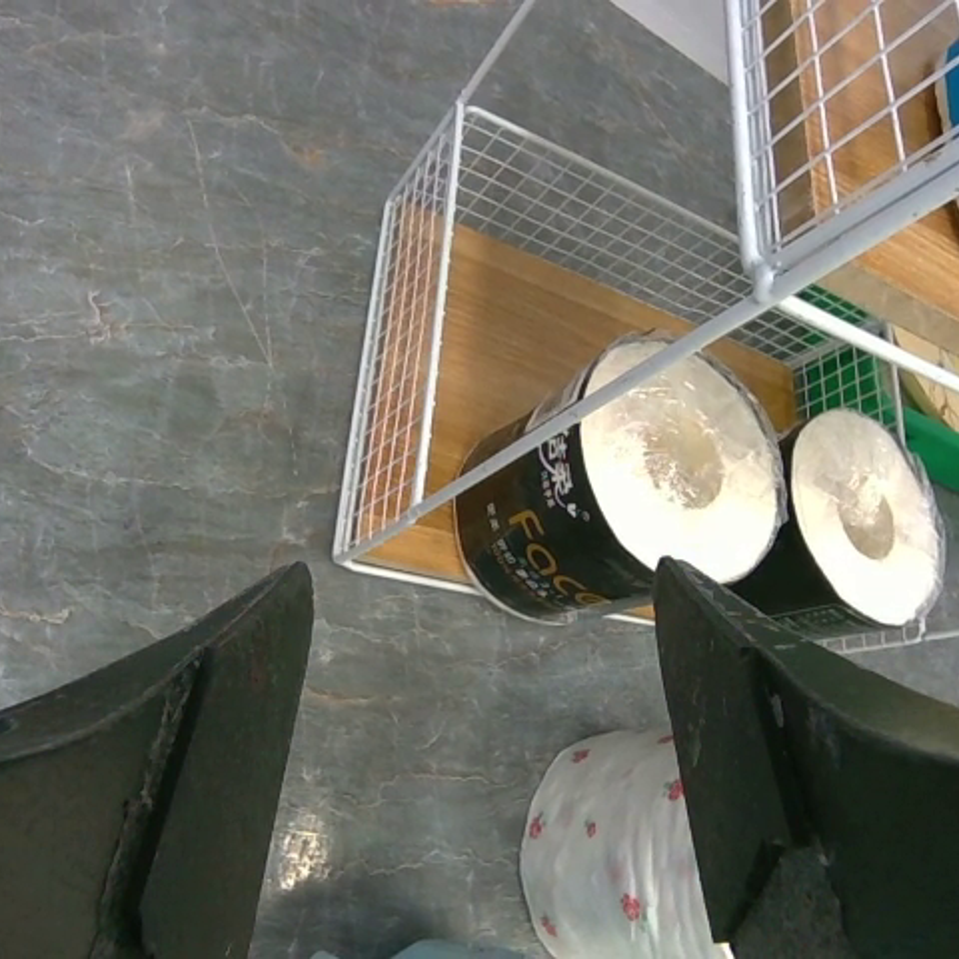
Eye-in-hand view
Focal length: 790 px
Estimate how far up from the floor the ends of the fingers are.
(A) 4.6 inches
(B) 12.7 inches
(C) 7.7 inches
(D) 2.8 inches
C
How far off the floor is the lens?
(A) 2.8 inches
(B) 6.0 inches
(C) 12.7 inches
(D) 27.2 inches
C
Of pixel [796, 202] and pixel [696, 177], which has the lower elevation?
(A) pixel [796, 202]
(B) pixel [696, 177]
B
